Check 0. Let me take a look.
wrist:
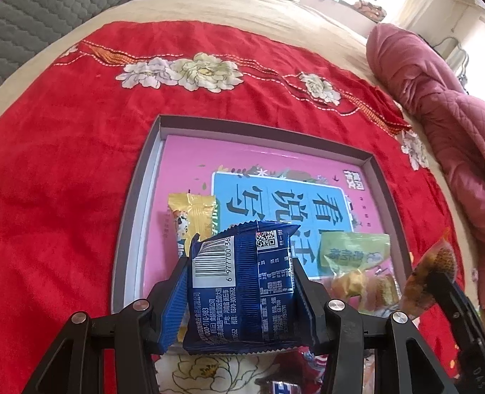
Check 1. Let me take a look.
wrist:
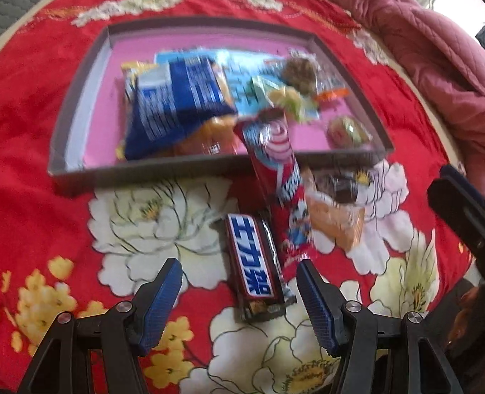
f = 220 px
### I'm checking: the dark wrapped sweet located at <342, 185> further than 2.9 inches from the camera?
yes

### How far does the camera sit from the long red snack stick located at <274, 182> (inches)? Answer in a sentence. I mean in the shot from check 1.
The long red snack stick located at <274, 182> lies at roughly 4.9 inches from the camera.

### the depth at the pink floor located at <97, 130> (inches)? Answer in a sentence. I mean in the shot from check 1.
Measured from the camera, the pink floor located at <97, 130> is 5.9 inches away.

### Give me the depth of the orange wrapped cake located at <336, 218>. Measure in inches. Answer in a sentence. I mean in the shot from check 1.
The camera's distance to the orange wrapped cake located at <336, 218> comes out to 6.1 inches.

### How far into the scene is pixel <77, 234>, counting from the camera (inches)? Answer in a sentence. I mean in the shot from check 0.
Pixel <77, 234> lies at roughly 6.3 inches from the camera.

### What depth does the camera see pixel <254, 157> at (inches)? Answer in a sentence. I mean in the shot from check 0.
Pixel <254, 157> sits 10.1 inches from the camera.

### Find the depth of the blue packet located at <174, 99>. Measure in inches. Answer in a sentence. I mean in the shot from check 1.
The camera sees the blue packet located at <174, 99> at a depth of 4.5 inches.

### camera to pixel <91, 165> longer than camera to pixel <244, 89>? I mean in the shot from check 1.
no

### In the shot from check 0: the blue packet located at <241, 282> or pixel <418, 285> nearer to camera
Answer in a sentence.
Depth-wise, of the blue packet located at <241, 282> and pixel <418, 285>, the nearer is the blue packet located at <241, 282>.

